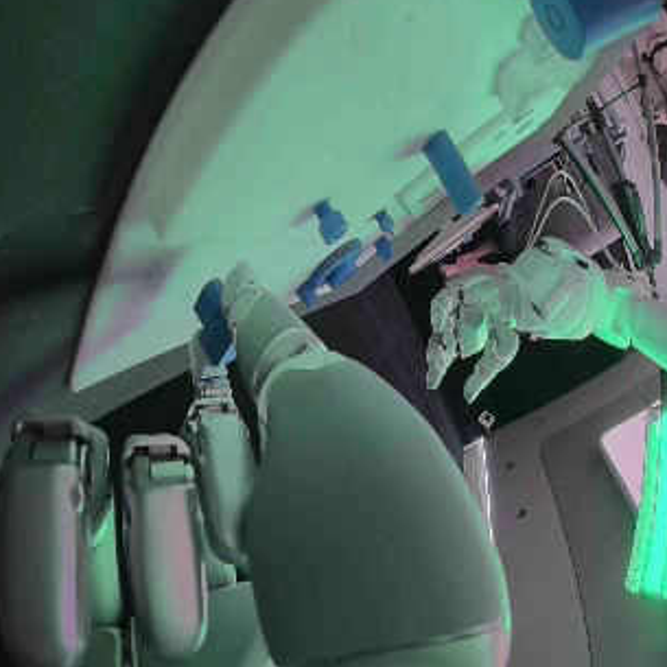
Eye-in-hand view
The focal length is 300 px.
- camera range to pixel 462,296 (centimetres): 37.0
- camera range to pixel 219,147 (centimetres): 6.9
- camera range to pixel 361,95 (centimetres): 8.7
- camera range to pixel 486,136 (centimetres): 21.3
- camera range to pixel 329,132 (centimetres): 9.6
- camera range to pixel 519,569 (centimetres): 136.3
